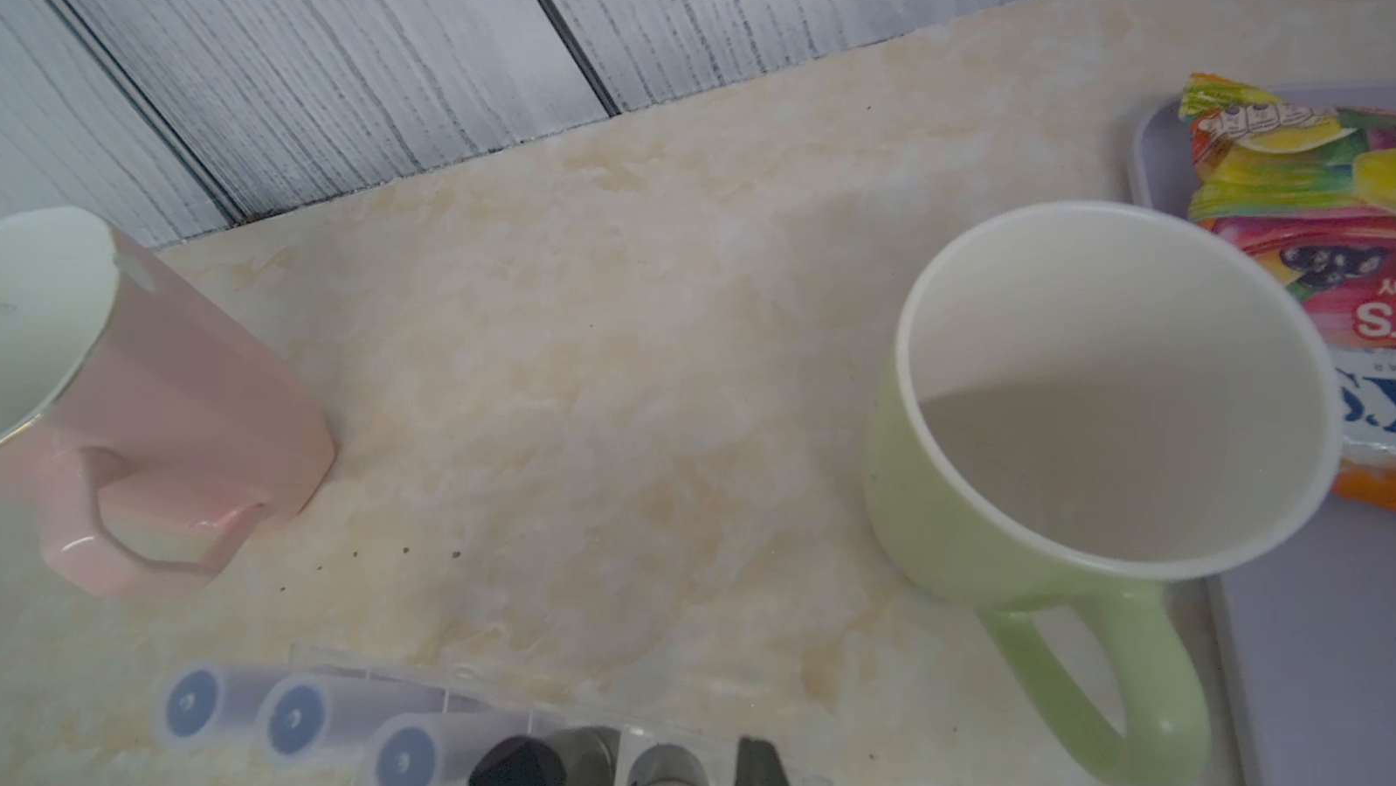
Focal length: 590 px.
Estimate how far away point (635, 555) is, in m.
0.227
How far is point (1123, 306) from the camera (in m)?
0.147
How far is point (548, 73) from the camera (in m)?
0.309
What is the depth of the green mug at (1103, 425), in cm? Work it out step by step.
True span: about 11.5 cm
Opposite edges: (1001, 652), (1193, 225)
Apparent span = sqrt((1193 - 1001)^2 + (652 - 225)^2) = 468 px
Distance = focal length * true span / apparent span = 590 * 11.5 / 468 = 14.5 cm
